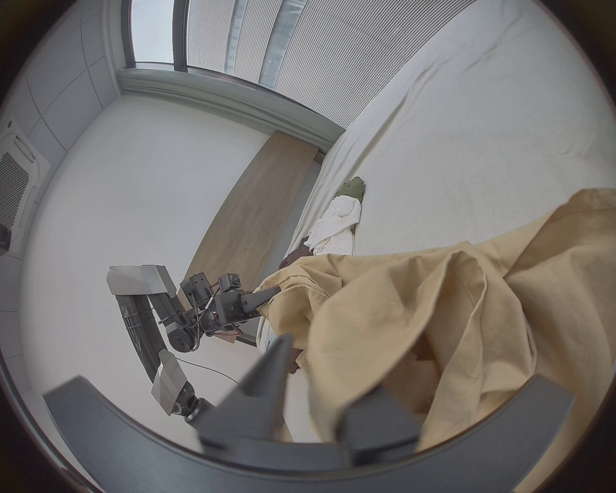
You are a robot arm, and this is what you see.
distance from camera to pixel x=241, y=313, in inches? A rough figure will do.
Roughly 10 inches.
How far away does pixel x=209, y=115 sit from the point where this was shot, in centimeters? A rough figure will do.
Roughly 109 centimeters.
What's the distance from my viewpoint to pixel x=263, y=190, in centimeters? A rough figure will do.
Roughly 103 centimeters.
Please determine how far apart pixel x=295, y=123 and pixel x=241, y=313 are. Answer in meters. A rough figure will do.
Roughly 1.29 meters.
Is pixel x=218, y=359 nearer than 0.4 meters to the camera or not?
No.
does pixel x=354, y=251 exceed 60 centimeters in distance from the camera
No.
